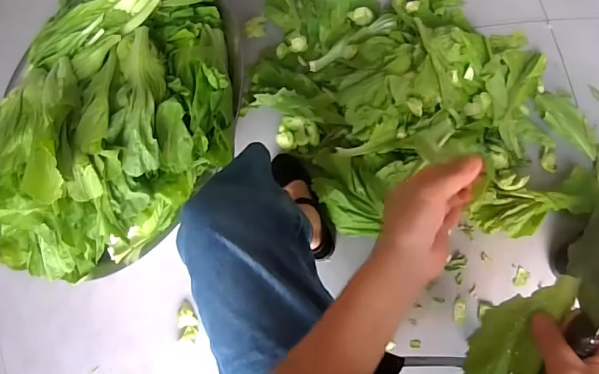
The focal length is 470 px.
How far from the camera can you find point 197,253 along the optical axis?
491 millimetres

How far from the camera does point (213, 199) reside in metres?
0.52

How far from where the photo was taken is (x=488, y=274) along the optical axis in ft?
2.69

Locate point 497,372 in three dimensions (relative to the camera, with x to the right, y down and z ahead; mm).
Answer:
(153, 142, 316)

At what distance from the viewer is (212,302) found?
0.48 metres

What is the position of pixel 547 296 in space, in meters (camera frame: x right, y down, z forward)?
(0.190, 0.080, 0.314)

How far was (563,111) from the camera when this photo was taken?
84.3 centimetres

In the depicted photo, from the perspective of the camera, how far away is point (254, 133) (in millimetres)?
993

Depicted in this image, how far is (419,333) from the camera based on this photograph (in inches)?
33.20

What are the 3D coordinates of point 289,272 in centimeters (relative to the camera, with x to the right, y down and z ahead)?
(-1.1, 8.9, 48.3)

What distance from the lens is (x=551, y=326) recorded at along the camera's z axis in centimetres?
30.3

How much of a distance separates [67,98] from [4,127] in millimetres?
137

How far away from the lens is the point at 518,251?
0.81 meters
